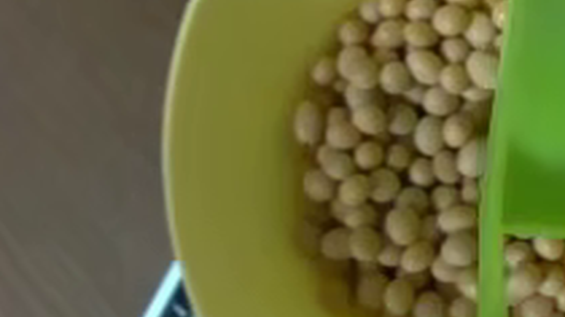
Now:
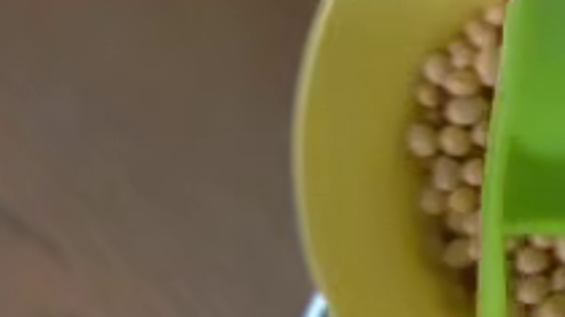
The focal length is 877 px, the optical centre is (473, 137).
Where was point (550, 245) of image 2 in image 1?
[442, 237]
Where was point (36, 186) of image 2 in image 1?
out of view
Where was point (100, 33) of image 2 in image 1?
out of view
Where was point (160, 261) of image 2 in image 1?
out of view
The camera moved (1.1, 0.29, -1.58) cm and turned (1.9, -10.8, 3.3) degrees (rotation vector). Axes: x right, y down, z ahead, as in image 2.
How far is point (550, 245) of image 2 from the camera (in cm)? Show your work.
Match in image 1: (442, 237)
Lens distortion: small
Corrected for the turn = (442, 237) rotated by (-1.9, 10.8, -3.3) degrees = (615, 265)
Disparity in x = 615 - 550 = 65 px
Pixels from centre = 615 - 473 = 142 px
Depth = (focal length · move right - pixels from centre · move ahead) / disparity = (877 · 1.1 - 142 · (-1.58)) / 65 = (964.7 - (-224.36)) / 65 = 1189.06 / 65 = 18.3 cm
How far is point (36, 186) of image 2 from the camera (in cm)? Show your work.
Match in image 1: out of view, so can't triangulate
Depth ≈ 37.0 cm
